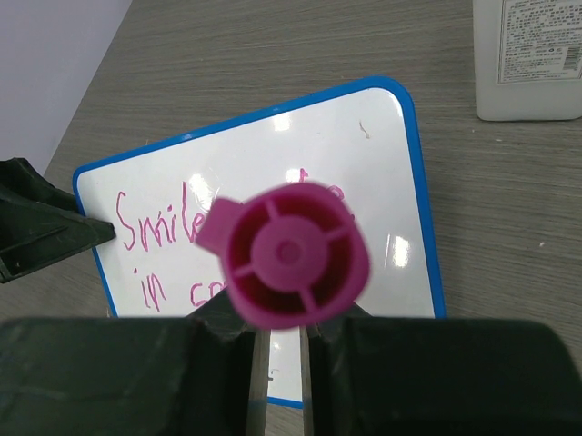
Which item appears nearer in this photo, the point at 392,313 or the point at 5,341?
the point at 5,341

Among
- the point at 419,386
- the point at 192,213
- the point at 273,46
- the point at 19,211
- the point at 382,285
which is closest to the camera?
the point at 419,386

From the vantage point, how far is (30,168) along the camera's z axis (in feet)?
1.128

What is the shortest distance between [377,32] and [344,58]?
0.044 meters

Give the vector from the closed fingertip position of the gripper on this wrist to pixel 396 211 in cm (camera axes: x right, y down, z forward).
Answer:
(6.1, -2.2, 4.7)

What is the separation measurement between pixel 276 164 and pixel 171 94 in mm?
375

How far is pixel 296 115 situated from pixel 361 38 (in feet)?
0.795

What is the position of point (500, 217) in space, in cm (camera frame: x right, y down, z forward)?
(15.9, 0.0, 26.9)

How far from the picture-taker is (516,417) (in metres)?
0.029

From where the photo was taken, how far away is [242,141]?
22.3cm

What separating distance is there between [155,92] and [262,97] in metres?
0.211

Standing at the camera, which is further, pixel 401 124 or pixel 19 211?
pixel 19 211

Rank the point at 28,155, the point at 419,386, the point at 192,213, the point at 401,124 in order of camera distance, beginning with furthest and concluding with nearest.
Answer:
the point at 28,155 → the point at 192,213 → the point at 401,124 → the point at 419,386

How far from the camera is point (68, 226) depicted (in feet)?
0.955

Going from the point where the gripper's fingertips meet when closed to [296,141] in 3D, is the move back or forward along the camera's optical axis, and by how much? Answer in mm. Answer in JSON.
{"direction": "forward", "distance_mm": 60}

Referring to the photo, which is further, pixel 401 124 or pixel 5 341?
pixel 401 124

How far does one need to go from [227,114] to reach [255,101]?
0.134 ft

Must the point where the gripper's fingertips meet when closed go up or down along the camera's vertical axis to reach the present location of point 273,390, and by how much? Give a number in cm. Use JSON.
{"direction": "down", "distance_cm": 11.5}

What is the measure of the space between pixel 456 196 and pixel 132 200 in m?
0.258

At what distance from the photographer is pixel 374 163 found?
196 mm

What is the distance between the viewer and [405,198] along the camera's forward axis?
19.2cm

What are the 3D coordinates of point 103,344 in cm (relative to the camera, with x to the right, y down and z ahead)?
(-1.8, 1.2, 3.3)

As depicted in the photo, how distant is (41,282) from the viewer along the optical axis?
513mm

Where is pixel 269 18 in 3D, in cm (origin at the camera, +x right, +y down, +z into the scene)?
(-3.0, -26.7, 47.4)

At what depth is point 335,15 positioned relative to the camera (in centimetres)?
42.0

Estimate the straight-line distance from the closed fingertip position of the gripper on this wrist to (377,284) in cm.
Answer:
8.5

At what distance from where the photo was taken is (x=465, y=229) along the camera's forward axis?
0.912 ft
